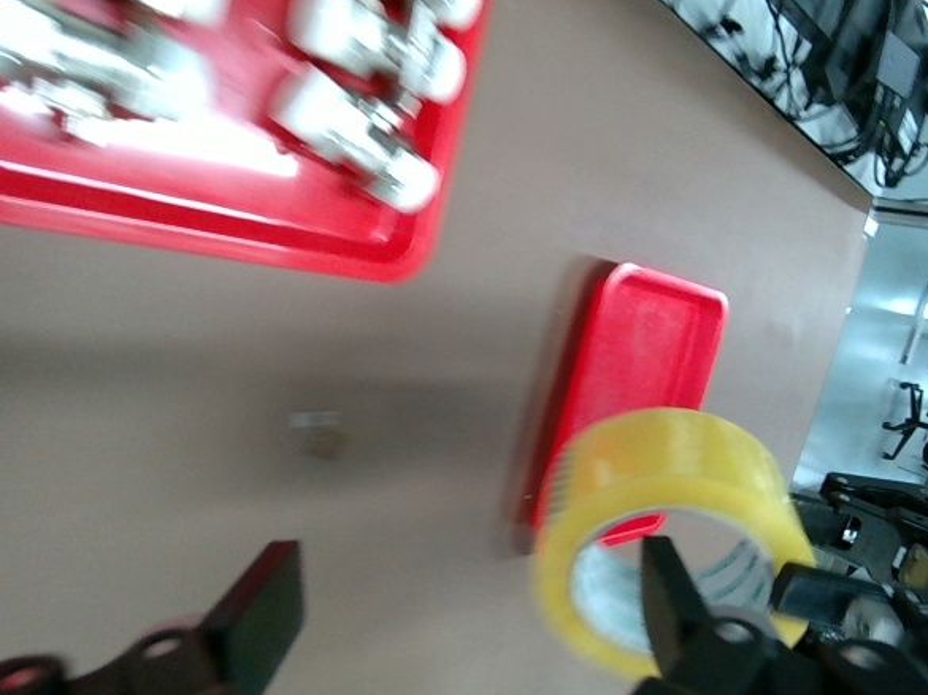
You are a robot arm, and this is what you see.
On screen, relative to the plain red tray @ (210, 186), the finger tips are lower.
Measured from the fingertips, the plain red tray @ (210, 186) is 12 inches away.
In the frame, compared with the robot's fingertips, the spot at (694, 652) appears lower.
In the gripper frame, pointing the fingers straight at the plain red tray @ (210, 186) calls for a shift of 7 inches left and 5 inches up.
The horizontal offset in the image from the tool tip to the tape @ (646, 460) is 3 inches right.
